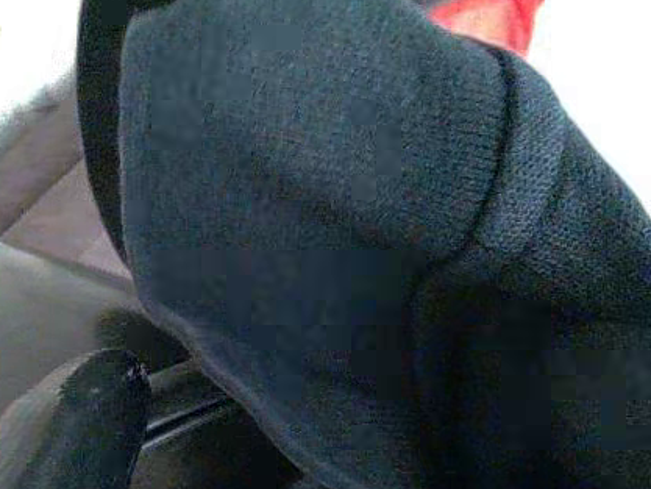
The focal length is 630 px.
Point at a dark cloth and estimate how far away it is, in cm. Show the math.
Position in the image: (356, 185)
Edge pixels: (231, 393), (605, 163)
Size in the image = √((605 − 231)² + (393 − 163)²) = 439 px
True size ≈ 6.3 cm
Distance = focal length × true size / size in the image = 630 × 6.3 / 439 = 9.0 cm
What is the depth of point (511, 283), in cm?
9.4
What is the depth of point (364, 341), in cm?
10.0
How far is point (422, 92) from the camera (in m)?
0.085
